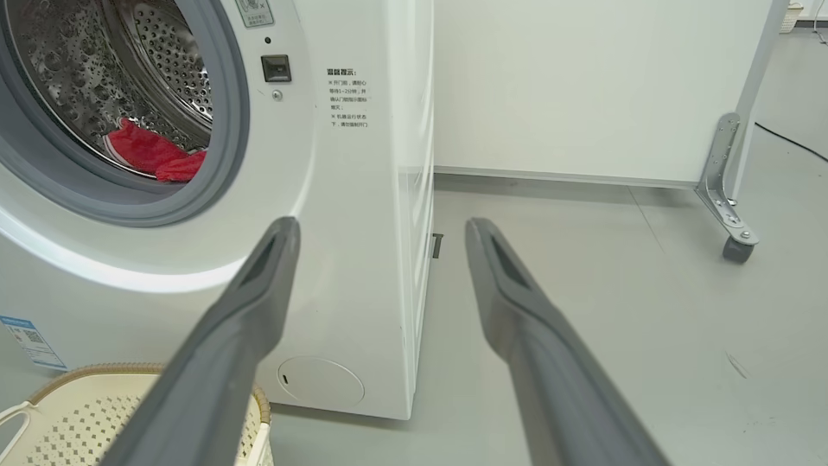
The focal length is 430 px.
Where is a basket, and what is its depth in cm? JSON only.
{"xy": [79, 411], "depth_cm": 47.7}
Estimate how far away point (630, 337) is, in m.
0.628
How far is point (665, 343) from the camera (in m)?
0.613
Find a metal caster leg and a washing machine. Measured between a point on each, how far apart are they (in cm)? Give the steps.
Metal caster leg: pixel (740, 245), depth ≈ 72.1 cm
Washing machine: pixel (44, 9), depth ≈ 52.5 cm
Offset across the image ≈ 110.3 cm
Depth offset = 72.1 − 52.5 = 19.6 cm
Distance = √(offset across the image² + depth offset²) = √(110.3² + 19.6²) = 112.0 cm
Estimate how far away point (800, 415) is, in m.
0.500
